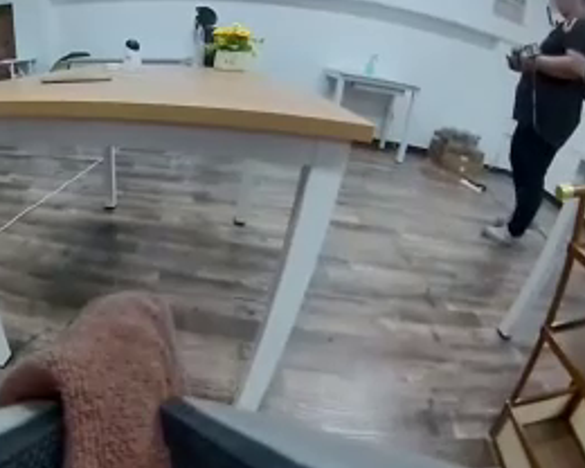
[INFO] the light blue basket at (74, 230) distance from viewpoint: no light blue basket visible
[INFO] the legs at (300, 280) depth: 62 centimetres
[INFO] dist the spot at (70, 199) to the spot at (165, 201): 55 centimetres
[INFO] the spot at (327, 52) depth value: 352 centimetres
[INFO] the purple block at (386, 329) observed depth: not in the image
